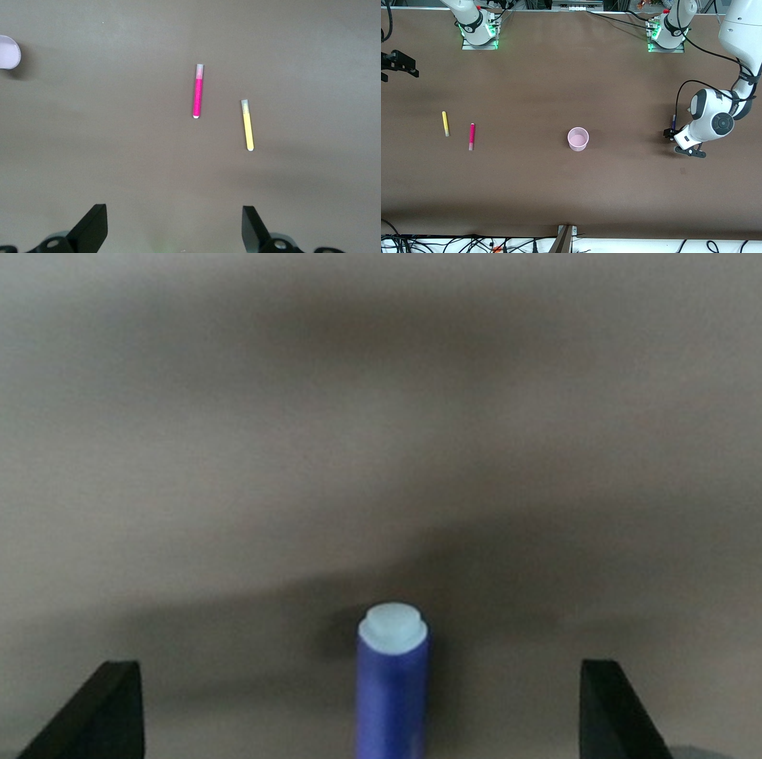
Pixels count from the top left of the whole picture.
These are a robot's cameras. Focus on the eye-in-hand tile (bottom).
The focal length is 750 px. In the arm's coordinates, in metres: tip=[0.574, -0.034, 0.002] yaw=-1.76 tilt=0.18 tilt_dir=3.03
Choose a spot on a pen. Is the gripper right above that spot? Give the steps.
Pen: pixel (390, 732)
Going straight down, the gripper lands at: (362, 677)
Gap right in the image ≈ 0.007 m
Gap up in the image ≈ -0.013 m
Image right, in the arm's axes = (cos(yaw), sin(yaw)) = (cos(-1.76), sin(-1.76)) = (-0.188, -0.982)
Image up, in the arm's axes = (-sin(yaw), cos(yaw)) = (0.982, -0.188)
Move = gap right × image right + gap up × image up = 0.007 × (-0.188, -0.982) + (-0.013) × (0.982, -0.188) = (-0.014, -0.004) m
New position = tip + move = (0.574, -0.034) + (-0.014, -0.004) = (0.560, -0.038) m
Length of the move = √((-0.014)² + (-0.004)²) = 0.015 m
Lined up (within 0.02 m)? 0.015 < 0.02, so yes
